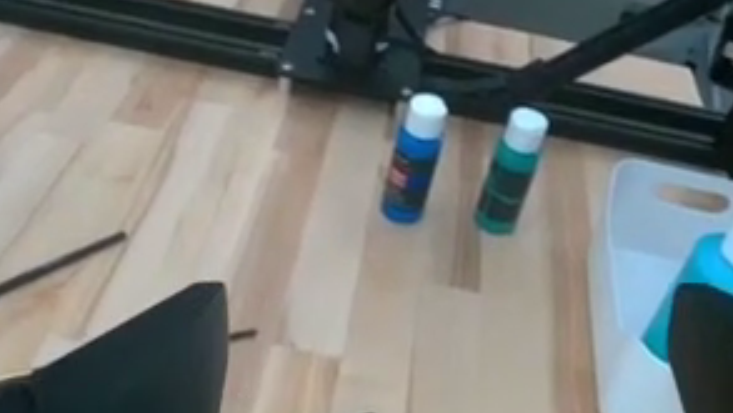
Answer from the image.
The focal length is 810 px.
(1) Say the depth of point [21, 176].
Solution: 59.2 cm
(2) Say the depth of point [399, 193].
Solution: 59.9 cm
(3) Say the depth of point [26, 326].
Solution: 49.5 cm
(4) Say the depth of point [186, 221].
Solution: 58.5 cm
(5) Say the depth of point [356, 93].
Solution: 72.2 cm
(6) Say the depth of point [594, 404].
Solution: 51.7 cm
